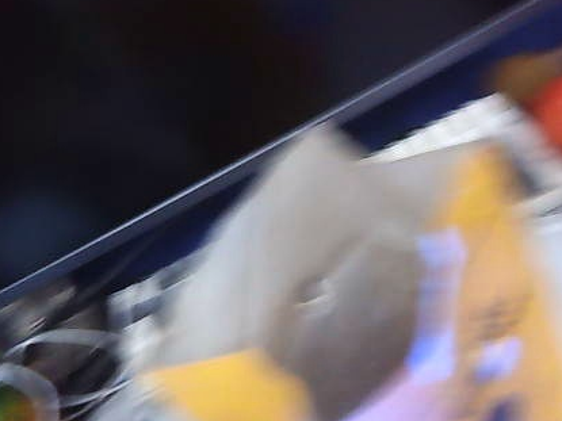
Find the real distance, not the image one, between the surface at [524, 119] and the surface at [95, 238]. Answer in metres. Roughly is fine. Just about 0.38 metres.
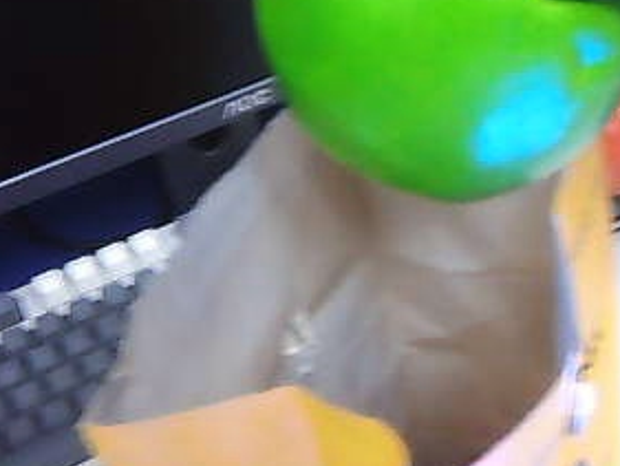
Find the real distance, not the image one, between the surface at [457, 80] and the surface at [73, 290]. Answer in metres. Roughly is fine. Just about 0.47 metres.
